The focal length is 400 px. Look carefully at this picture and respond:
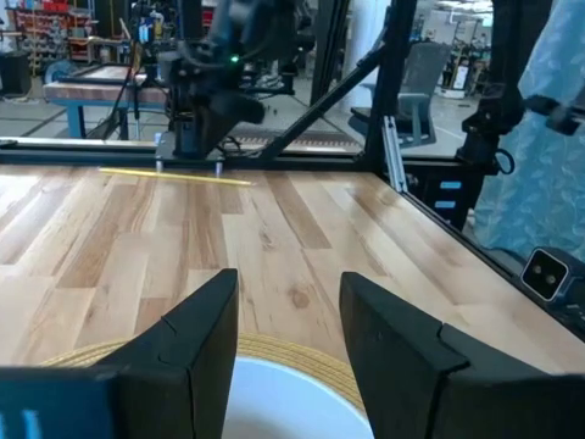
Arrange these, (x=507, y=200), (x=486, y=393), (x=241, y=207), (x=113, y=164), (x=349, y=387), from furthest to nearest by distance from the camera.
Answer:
1. (x=507, y=200)
2. (x=113, y=164)
3. (x=241, y=207)
4. (x=349, y=387)
5. (x=486, y=393)

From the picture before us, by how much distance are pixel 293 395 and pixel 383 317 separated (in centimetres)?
15.4

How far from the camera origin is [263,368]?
22.0 centimetres

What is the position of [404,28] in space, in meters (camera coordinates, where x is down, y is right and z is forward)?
(-0.344, 0.199, 0.729)

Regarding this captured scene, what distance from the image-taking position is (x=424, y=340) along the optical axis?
0.227 feet

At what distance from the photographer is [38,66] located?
11.576 feet

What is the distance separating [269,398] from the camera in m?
0.217

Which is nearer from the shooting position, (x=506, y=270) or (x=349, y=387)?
(x=349, y=387)

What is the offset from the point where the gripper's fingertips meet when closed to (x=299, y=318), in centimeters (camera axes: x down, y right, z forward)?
(7.5, 0.4, 26.7)

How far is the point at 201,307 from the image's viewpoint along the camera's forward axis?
7.9 centimetres

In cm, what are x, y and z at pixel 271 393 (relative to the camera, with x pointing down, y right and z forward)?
(9.6, -1.2, 21.7)

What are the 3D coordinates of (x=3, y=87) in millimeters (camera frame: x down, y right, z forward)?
(-1290, -2818, 3600)

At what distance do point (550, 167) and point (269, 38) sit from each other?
1826 mm

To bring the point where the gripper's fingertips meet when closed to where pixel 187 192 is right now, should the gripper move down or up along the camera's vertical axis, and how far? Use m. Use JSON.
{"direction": "up", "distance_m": 0.064}

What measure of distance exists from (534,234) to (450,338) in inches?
85.82

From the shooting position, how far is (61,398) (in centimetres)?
3.3

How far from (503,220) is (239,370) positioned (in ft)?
7.009

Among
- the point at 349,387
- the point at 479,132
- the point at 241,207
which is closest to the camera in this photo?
the point at 349,387

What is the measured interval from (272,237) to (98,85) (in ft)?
4.100

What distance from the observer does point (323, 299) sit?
410mm

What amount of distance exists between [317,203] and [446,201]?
1.304ft

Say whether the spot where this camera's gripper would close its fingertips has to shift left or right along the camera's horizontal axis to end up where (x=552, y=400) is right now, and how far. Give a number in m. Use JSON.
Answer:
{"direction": "right", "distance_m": 0.025}

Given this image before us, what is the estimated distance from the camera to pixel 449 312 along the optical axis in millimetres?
411

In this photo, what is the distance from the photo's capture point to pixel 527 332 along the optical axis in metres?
0.397

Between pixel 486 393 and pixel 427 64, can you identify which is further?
pixel 427 64

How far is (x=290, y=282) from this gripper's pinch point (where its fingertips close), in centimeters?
32.5

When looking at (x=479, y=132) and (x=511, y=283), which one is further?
(x=479, y=132)
